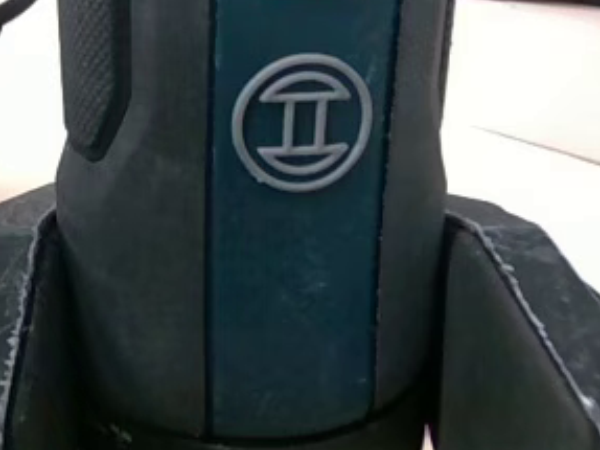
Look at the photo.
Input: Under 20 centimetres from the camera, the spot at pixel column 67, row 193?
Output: yep
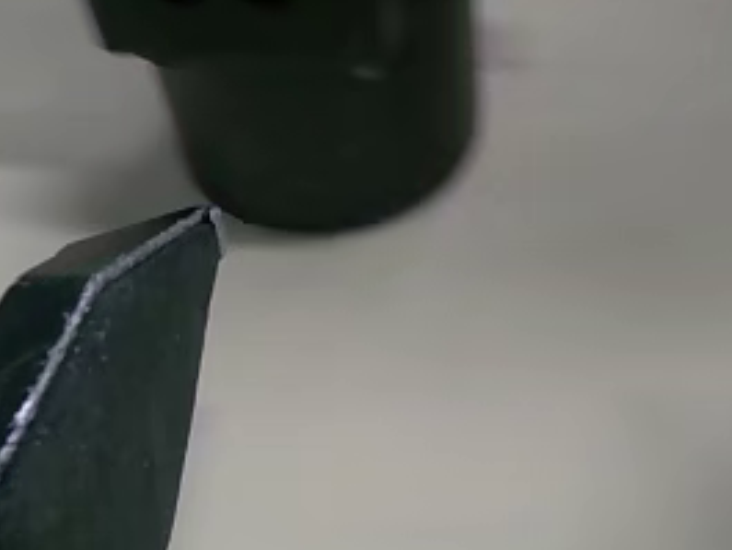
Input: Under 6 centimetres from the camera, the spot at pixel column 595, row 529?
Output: nope
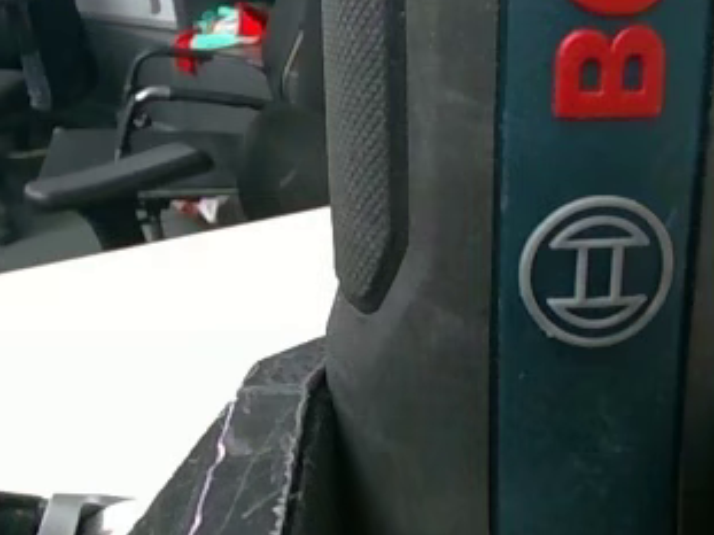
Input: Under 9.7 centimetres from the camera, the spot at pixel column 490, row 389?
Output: yep
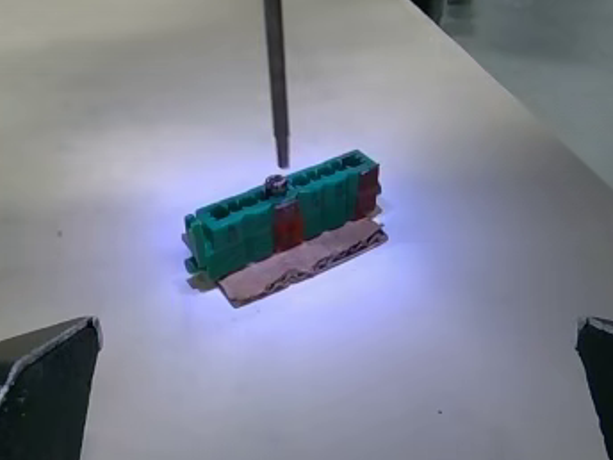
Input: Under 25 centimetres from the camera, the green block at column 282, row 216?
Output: yep
